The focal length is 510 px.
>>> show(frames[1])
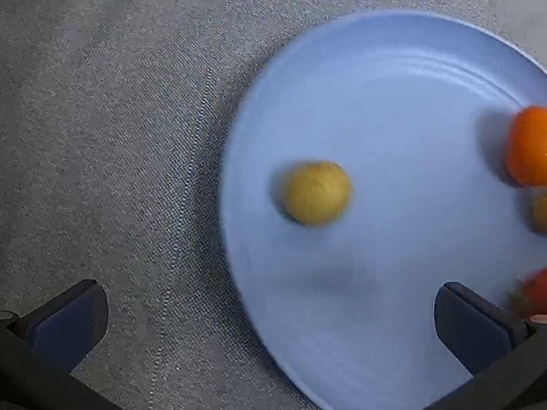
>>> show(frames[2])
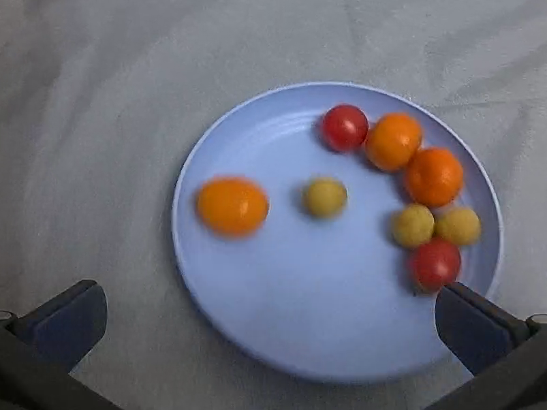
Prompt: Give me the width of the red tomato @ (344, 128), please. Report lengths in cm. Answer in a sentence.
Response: A gripper closing on the red tomato @ (344, 128) needs an opening of about 3.3 centimeters.

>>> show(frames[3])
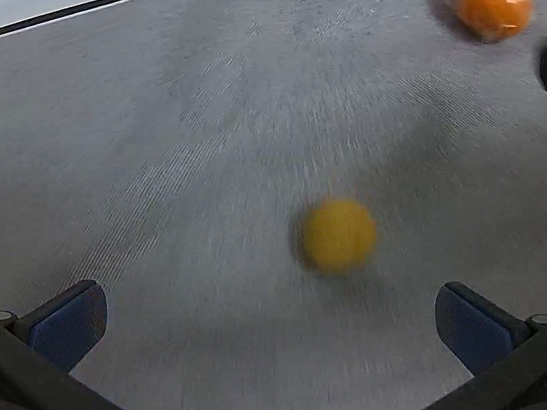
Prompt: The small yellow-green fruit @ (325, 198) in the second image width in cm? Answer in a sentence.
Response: To fit around the small yellow-green fruit @ (325, 198) in the second image, the fingers should spread 2.7 centimeters.

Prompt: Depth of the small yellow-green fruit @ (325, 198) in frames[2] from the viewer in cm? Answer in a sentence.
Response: The depth at the small yellow-green fruit @ (325, 198) in frames[2] is 29.8 centimeters.

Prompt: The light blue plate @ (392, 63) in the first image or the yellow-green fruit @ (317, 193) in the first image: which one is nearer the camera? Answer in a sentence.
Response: The nearer to the camera, of the light blue plate @ (392, 63) in the first image and the yellow-green fruit @ (317, 193) in the first image, is the yellow-green fruit.

